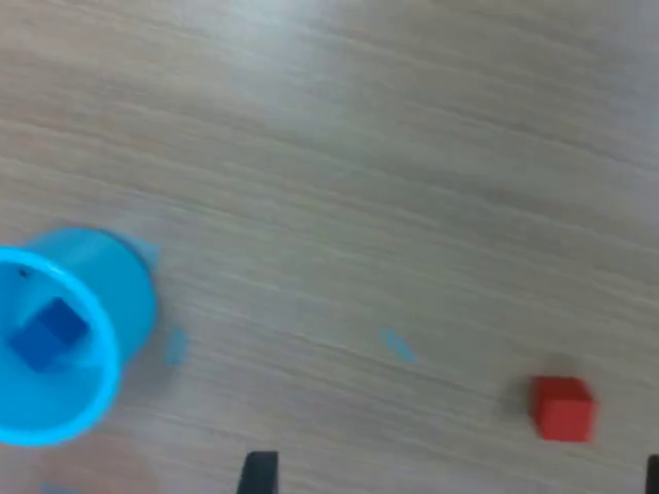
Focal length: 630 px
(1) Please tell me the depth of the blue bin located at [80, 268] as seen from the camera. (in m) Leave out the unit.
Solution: 0.287
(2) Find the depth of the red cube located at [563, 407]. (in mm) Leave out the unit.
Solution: 328
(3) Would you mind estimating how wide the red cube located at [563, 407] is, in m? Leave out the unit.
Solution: 0.033
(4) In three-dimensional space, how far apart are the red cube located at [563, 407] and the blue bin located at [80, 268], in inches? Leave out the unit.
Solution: 9.8
